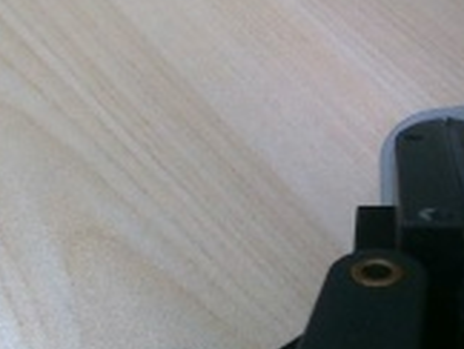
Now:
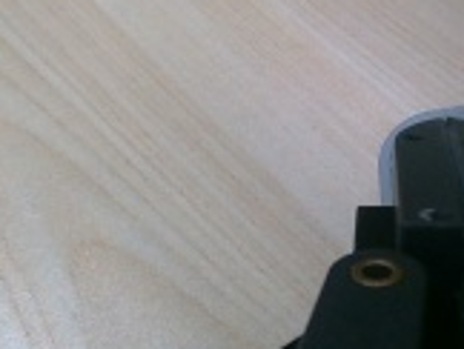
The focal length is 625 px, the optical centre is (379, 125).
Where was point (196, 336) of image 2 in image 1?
[193, 331]
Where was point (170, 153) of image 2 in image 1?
[169, 142]
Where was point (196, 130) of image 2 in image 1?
[196, 120]
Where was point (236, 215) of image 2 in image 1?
[235, 210]
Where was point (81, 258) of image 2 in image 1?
[76, 247]
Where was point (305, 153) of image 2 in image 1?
[307, 148]
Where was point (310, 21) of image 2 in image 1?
[315, 13]
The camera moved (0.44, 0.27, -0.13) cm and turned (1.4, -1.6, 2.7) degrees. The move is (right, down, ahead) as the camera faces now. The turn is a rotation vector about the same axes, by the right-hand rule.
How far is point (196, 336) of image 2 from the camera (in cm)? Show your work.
Match in image 1: (193, 331)
Lens distortion: small
With the camera's turn undone = (193, 331) rotated by (-1.4, 1.6, -2.7) degrees = (221, 355)
Shift in x = 221 − 196 = 25 px
Pixels from centre = 221 − 379 = -158 px
Depth = (focal length × move right − pixels from centre × move ahead) / shift = (625 × 0.44 − (-158) × (-0.13)) / 25 = (275 − 20.54) / 25 = 254.46 / 25 = 10.2 cm
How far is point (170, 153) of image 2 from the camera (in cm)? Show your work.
Match in image 1: (169, 142)
Lens distortion: small
With the camera's turn undone = (169, 142) rotated by (-1.4, 1.6, -2.7) degrees = (189, 166)
Shift in x = 189 − 170 = 19 px
Pixels from centre = 189 − 379 = -190 px
Depth = (focal length × move right − pixels from centre × move ahead) / shift = (625 × 0.44 − (-190) × (-0.13)) / 19 = (275 − 24.7) / 19 = 250.3 / 19 = 13.2 cm
